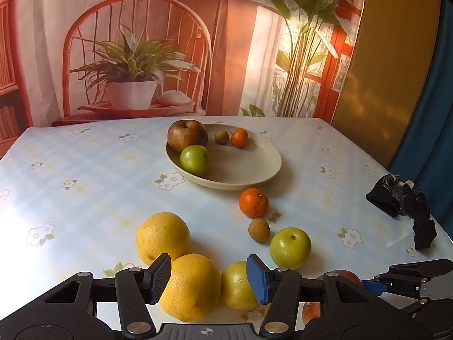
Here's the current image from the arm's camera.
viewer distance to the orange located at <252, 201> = 293 millimeters.
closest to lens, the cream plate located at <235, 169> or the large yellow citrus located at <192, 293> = The large yellow citrus.
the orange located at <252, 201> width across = 40 millimeters.
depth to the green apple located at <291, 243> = 234 millimeters.
